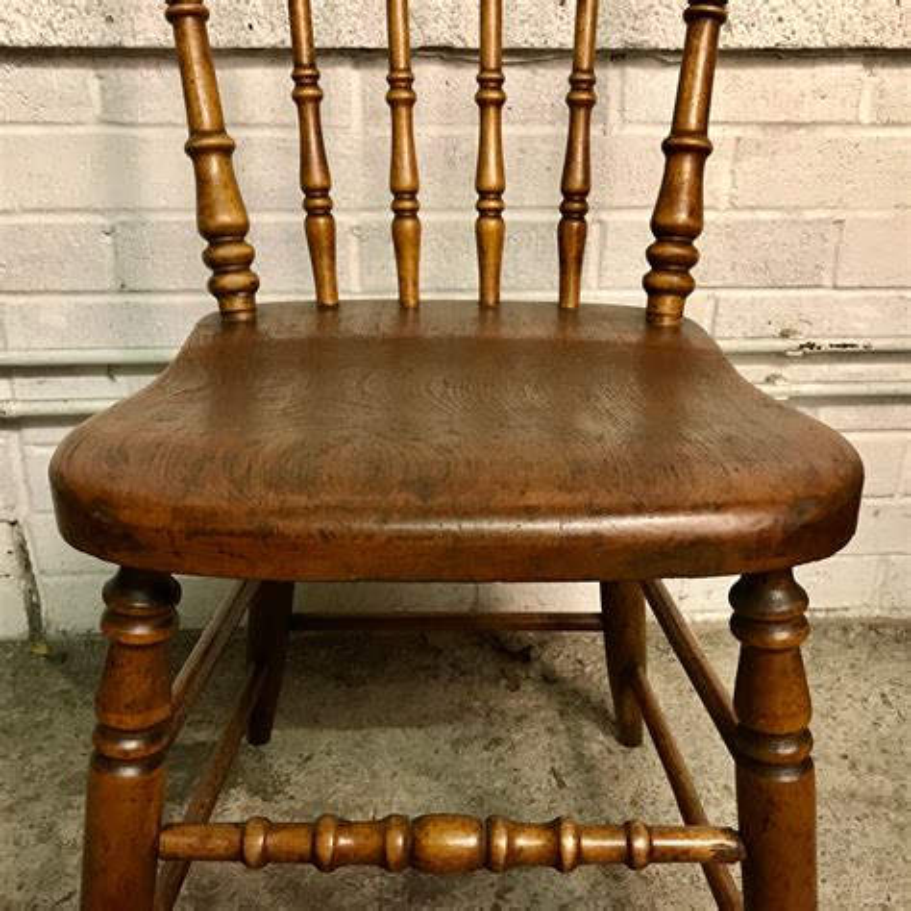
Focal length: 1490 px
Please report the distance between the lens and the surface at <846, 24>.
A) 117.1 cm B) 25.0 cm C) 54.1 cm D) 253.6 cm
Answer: A) 117.1 cm
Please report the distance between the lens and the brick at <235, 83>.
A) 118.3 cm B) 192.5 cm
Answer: A) 118.3 cm
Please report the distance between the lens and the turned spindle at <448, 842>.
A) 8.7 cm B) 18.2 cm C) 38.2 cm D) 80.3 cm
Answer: D) 80.3 cm
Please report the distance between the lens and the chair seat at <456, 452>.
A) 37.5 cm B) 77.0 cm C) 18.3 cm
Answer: B) 77.0 cm
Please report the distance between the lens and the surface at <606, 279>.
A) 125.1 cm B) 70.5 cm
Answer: A) 125.1 cm
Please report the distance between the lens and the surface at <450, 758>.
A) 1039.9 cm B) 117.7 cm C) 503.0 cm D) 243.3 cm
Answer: B) 117.7 cm
